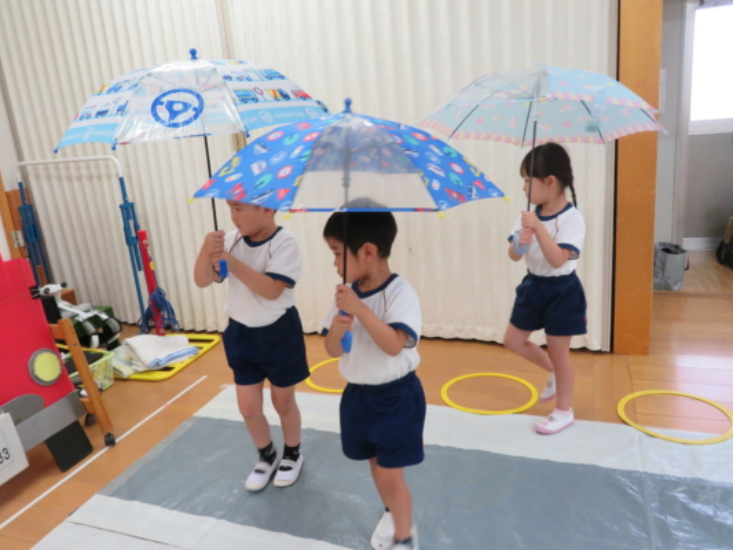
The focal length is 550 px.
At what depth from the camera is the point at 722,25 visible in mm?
4480

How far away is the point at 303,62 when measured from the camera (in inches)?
130

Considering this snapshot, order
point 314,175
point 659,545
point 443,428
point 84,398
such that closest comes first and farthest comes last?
point 314,175
point 659,545
point 443,428
point 84,398

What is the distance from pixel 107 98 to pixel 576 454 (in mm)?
2139

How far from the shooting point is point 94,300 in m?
4.23

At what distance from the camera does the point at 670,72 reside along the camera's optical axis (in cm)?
435

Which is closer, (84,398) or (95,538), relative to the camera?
(95,538)

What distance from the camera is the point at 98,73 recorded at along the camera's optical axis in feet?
12.2

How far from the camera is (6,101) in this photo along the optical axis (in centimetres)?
401

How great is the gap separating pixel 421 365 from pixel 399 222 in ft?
2.83

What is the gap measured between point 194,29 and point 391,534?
3085 millimetres

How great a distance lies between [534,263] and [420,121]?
2.39ft

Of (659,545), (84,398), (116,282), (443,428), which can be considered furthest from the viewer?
(116,282)

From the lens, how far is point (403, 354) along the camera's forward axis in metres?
1.50

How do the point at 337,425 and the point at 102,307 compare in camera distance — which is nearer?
the point at 337,425

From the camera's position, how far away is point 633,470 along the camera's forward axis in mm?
2043

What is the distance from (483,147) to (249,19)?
1605 mm

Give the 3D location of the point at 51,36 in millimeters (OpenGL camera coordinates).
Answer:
(-2165, 1640, -3755)

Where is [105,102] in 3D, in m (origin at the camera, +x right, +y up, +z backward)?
(-0.87, 0.57, -1.82)

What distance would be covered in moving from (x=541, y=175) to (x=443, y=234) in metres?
1.21

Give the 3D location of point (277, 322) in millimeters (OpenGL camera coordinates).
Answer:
(-310, -164, -1907)

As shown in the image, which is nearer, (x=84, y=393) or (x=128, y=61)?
(x=84, y=393)

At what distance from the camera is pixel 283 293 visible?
192 centimetres
